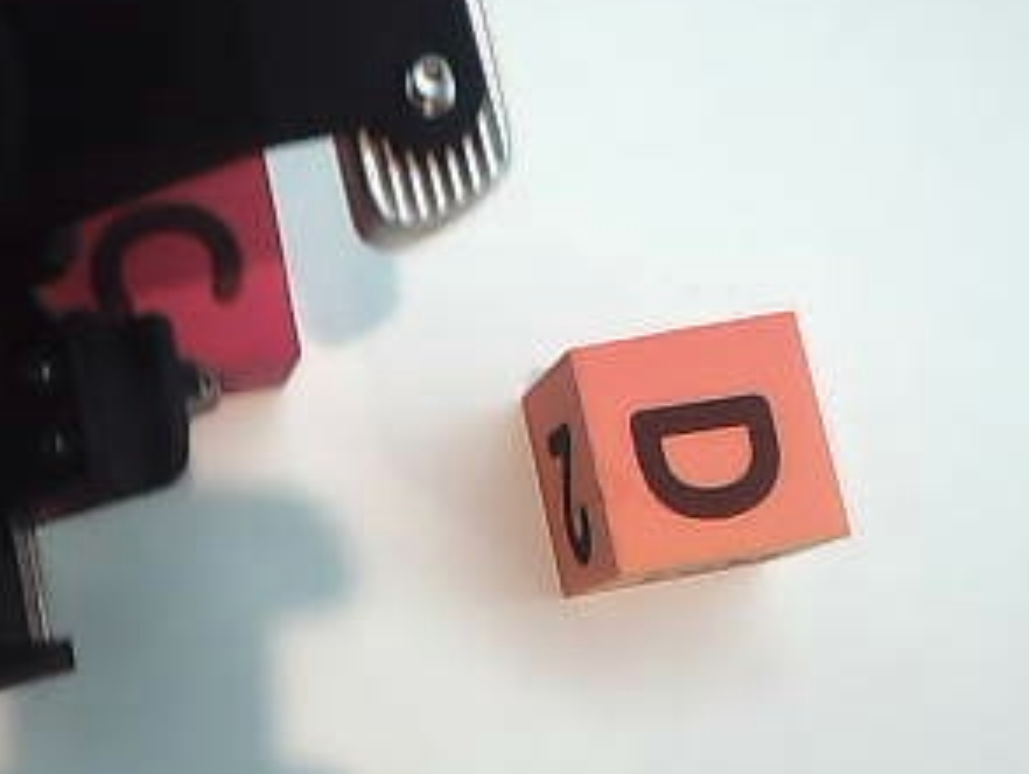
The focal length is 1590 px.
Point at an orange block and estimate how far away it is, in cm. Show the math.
Location: (677, 439)
Edges: (541, 479), (819, 423)
Span in the image = sqrt((819 - 541)^2 + (479 - 423)^2) = 284 px
Actual span ≈ 6.4 cm
Depth = focal length * actual span / span in the image = 1590 * 6.4 / 284 = 35.8 cm
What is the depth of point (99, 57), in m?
0.218
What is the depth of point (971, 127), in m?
0.416
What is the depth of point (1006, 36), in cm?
42.2
